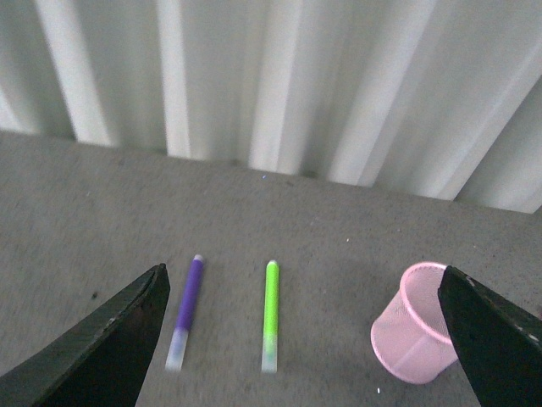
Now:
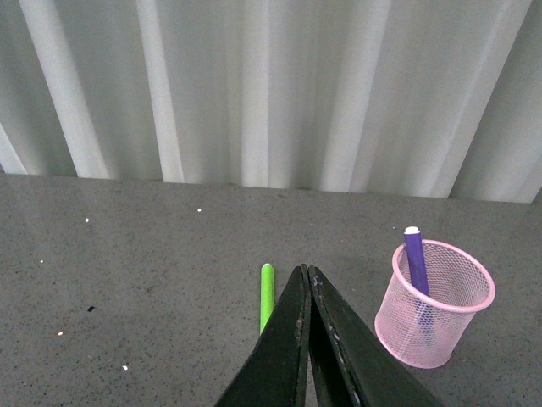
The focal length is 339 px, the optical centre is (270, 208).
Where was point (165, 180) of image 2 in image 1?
[170, 153]
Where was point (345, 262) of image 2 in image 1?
[348, 264]
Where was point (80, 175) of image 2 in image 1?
[79, 139]
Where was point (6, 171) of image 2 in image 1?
[0, 127]
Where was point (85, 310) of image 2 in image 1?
[89, 297]
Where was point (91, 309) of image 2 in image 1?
[94, 295]
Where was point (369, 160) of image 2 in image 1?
[383, 156]
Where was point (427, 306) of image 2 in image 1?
[428, 337]
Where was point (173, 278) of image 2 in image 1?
[177, 268]
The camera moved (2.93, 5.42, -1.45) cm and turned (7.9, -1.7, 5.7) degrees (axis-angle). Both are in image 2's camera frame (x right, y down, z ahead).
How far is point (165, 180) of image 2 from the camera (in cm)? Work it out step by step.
Match in image 1: (170, 153)
Lens distortion: small
Corrected for the turn = (170, 153) rotated by (-7.9, 1.7, -5.7) degrees = (179, 210)
Parallax in y = 210 − 180 = 30 px
Pixels from centre = 210 − 208 = 2 px
Depth = (focal length × move down − pixels from centre × move ahead) / parallax = (339 × 5.42 − 2 × (-1.45)) / 30 = (1837.38 − (-2.9)) / 30 = 1840.28 / 30 = 61.3 cm
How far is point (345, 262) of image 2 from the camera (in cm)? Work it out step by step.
Match in image 1: (348, 264)
Lens distortion: small
Corrected for the turn = (348, 264) rotated by (-7.9, 1.7, -5.7) degrees = (369, 305)
Parallax in y = 305 − 262 = 43 px
Pixels from centre = 305 − 208 = 97 px
Depth = (focal length × move down − pixels from centre × move ahead) / parallax = (339 × 5.42 − 97 × (-1.45)) / 43 = (1837.38 − (-140.65)) / 43 = 1978.03 / 43 = 46.0 cm
